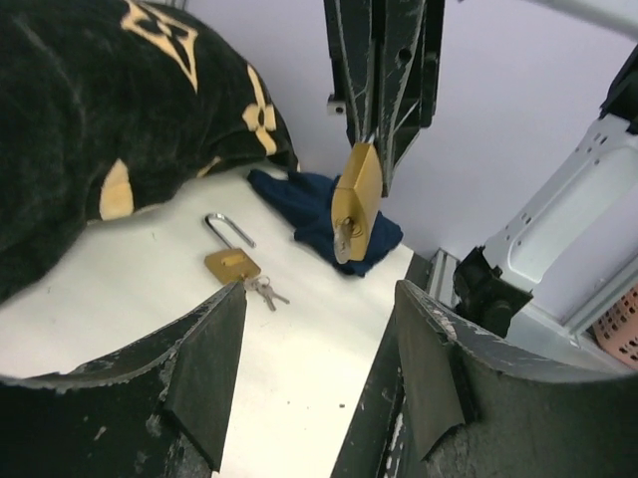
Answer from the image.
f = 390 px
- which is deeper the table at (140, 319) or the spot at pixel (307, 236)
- The spot at pixel (307, 236).
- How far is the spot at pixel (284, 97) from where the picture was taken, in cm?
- About 80.9 cm.
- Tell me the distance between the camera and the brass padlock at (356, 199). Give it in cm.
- About 17.9 cm.
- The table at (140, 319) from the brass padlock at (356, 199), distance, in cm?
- About 29.3 cm.
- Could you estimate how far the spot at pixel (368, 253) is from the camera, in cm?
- About 61.8 cm.
